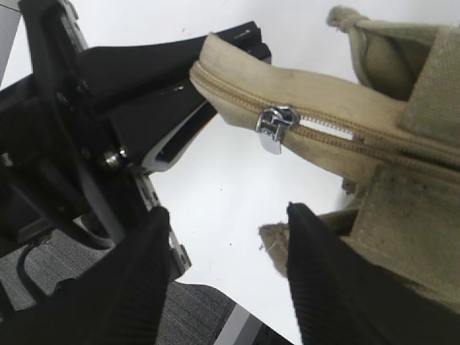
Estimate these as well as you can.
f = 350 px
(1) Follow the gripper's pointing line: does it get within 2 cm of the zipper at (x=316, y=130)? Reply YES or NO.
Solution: NO.
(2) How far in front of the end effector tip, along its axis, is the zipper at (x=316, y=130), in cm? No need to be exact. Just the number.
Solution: 2
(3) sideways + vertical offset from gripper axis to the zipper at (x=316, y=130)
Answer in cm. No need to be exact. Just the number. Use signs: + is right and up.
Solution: (3, 3)
